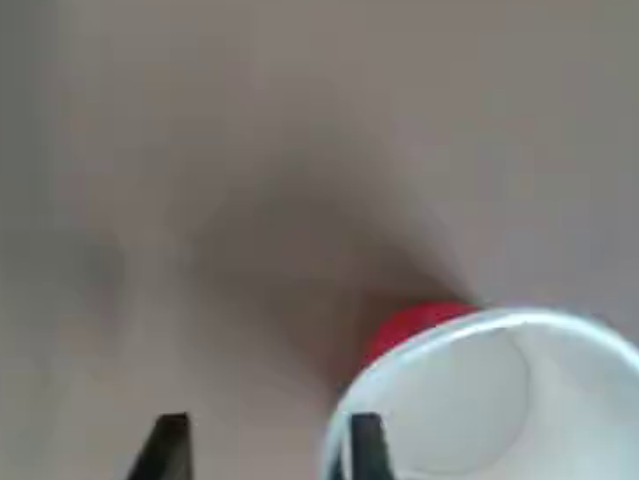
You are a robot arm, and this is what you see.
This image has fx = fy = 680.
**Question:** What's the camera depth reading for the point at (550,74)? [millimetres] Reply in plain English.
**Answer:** The camera sees the point at (550,74) at a depth of 218 mm.

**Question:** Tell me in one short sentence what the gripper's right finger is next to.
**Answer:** The gripper's right finger is next to the rim of the cup.

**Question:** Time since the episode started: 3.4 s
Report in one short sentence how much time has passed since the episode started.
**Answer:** 3.4 s have passed since the episode started.

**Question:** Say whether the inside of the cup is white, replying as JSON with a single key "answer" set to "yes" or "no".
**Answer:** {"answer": "yes"}

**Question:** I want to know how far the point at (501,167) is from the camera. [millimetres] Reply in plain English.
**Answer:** Looking through the camera, the point at (501,167) is about 219 mm away.

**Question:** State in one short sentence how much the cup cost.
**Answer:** I can't tell from the photo how much the cup cost.

